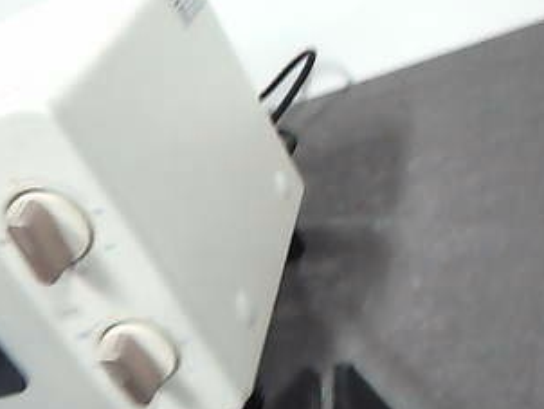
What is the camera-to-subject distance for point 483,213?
490mm

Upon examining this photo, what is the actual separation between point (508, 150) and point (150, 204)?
0.280 meters

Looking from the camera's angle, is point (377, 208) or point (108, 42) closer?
point (108, 42)

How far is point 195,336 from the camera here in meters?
0.367

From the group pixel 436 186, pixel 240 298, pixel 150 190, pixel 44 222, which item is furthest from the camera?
pixel 436 186

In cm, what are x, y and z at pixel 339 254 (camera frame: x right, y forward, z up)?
(4.3, 52.0, -3.3)

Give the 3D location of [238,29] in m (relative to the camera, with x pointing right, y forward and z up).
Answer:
(-0.030, 0.748, 0.161)

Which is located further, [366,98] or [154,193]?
[366,98]

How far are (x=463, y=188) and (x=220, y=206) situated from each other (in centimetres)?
18.3

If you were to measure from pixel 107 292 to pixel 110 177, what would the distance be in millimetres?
55

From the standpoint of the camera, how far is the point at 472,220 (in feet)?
1.606

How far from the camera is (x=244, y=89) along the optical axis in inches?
19.54

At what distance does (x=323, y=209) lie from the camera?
0.579m

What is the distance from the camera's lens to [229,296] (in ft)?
1.322

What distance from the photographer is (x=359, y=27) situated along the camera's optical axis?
0.726m

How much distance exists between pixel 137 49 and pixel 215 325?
0.135m

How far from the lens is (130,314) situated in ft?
1.195
